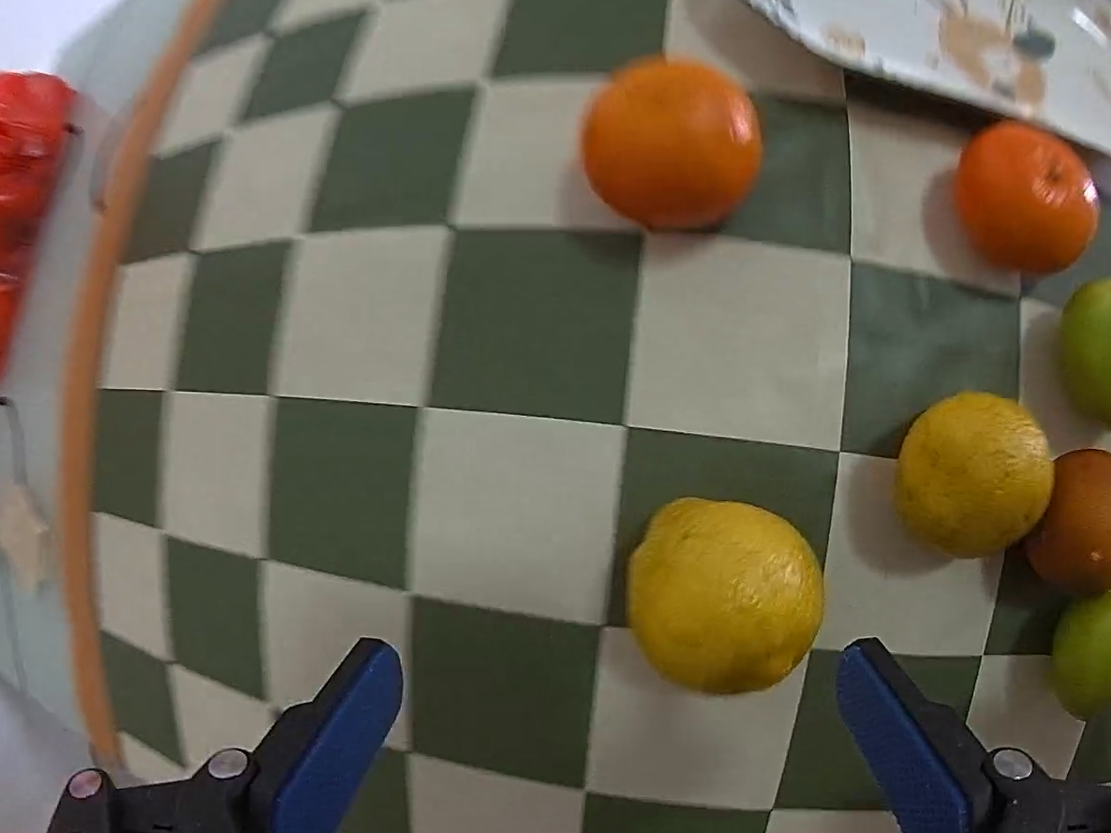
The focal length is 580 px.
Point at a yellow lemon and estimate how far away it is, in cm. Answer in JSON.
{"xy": [726, 594], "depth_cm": 14.7}
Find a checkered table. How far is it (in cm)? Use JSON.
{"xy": [348, 332], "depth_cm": 20.6}
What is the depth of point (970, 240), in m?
0.180
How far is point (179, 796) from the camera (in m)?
0.055
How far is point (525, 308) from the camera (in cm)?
19.8
